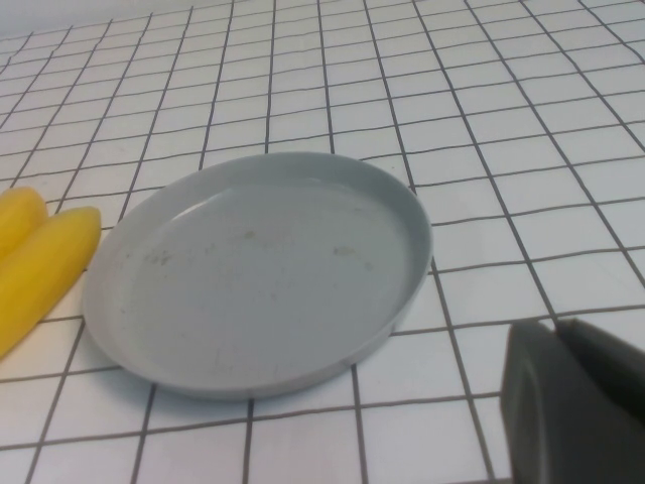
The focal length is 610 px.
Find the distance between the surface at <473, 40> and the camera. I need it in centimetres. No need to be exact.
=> It's about 57 centimetres away.
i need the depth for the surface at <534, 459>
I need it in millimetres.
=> 99 millimetres.
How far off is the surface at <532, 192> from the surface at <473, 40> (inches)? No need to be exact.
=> Just about 10 inches.
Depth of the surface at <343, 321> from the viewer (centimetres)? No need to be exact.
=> 32 centimetres or so.
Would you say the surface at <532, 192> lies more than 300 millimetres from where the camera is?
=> Yes.
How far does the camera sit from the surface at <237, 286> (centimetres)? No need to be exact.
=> It's 35 centimetres away.
